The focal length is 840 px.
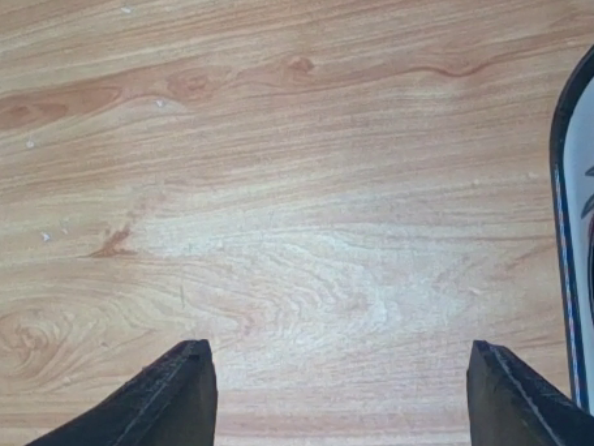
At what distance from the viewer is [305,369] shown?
12.84 inches

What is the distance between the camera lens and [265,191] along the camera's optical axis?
0.33 meters

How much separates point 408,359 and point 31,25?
0.21 m

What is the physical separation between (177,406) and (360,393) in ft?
0.68

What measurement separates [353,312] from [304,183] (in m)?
0.05

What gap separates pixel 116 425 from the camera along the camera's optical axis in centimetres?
10.2

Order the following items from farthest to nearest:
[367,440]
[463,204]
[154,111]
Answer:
[154,111] > [367,440] > [463,204]

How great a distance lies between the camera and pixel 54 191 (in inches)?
14.62

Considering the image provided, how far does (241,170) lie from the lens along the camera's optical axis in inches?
13.05

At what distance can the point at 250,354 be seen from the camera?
1.102 ft

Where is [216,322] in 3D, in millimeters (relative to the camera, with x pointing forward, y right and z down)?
(341, -32, 41)

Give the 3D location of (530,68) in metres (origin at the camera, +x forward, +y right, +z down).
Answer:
(0.282, 0.079, -0.052)

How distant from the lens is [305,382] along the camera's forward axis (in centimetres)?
32.7

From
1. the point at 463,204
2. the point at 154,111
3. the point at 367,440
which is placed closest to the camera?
the point at 463,204

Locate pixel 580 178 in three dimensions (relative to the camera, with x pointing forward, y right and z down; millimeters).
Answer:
(264, 91, -14)

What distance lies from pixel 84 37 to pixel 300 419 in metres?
0.18

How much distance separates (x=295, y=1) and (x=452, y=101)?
7.1 cm

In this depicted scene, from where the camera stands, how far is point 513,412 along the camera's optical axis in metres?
0.10

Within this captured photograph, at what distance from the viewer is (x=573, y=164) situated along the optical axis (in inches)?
10.38

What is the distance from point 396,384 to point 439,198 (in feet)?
0.23

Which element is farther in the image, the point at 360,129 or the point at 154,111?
the point at 154,111
